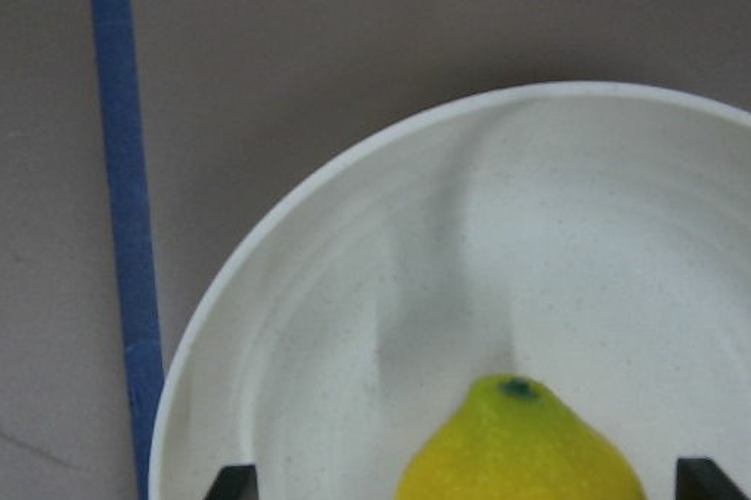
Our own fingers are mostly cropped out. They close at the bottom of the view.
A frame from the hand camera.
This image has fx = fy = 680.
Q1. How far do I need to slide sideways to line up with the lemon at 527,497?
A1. 1.0 cm right

